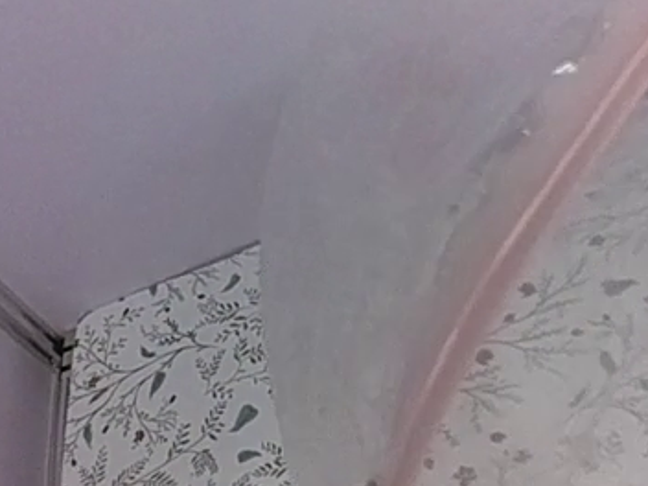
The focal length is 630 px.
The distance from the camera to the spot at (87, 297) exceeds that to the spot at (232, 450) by 18 cm.
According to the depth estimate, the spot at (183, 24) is 52 cm from the camera.
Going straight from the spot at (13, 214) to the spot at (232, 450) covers 34 cm.
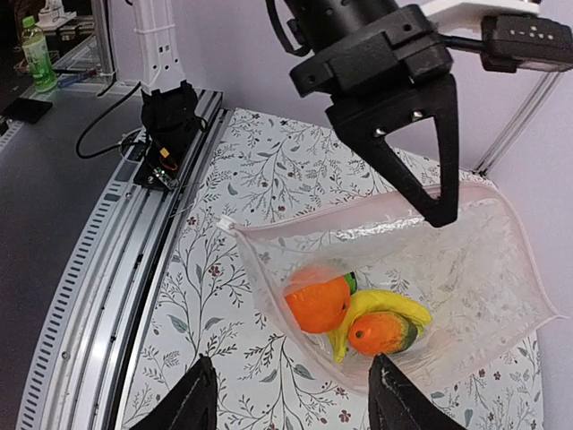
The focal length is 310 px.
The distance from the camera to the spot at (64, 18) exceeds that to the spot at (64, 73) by 15 cm.
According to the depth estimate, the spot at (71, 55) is 72 cm from the camera.
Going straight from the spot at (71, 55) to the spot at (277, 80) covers 72 cm.
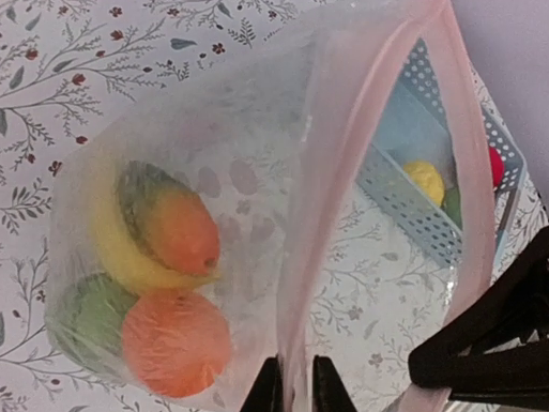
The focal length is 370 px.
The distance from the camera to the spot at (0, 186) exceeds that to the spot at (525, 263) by 18 cm.
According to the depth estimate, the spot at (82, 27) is 36 cm from the camera.
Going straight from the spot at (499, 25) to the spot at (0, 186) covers 84 cm.
